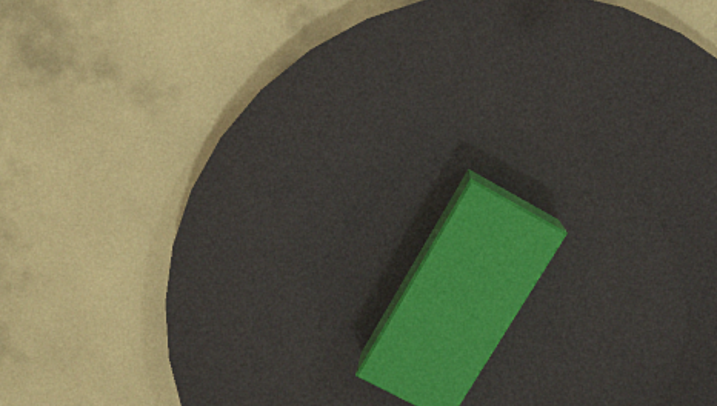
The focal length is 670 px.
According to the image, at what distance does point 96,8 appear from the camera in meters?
0.236

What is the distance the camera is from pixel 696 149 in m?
0.210

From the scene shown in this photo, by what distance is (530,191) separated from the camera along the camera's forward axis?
22.8 cm

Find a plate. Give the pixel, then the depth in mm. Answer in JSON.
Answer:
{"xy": [597, 340], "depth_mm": 237}

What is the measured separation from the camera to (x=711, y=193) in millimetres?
214

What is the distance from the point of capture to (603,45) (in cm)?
20.5

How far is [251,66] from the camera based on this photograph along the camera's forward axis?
23.4 centimetres

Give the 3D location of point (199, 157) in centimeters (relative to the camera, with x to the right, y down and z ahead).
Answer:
(-5.4, -1.6, 24.4)

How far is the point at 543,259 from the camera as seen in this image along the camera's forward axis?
0.698ft

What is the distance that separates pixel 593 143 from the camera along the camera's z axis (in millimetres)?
219

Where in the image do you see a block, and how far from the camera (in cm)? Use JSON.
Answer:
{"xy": [459, 296], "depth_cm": 21.9}
